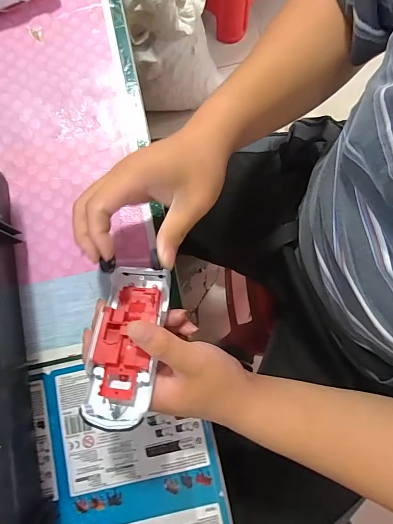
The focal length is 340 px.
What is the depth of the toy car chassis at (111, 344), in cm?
28.4
